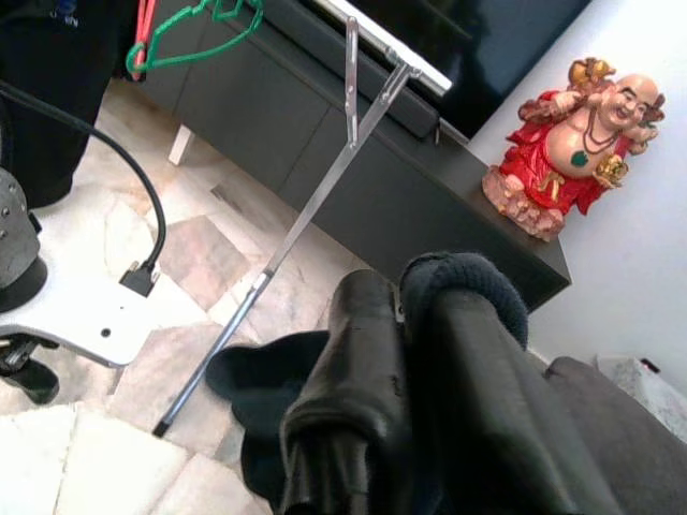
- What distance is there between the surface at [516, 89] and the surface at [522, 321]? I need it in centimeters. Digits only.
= 136.4
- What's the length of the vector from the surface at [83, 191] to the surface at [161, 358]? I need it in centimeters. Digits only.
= 51.4
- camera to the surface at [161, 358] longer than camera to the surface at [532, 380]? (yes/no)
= Yes.
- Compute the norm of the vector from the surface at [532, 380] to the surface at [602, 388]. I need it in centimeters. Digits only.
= 87.5
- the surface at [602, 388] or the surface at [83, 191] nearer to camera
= surface at [602, 388]
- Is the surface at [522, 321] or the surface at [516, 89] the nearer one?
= surface at [522, 321]
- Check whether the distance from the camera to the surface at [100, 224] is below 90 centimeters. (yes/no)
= No.
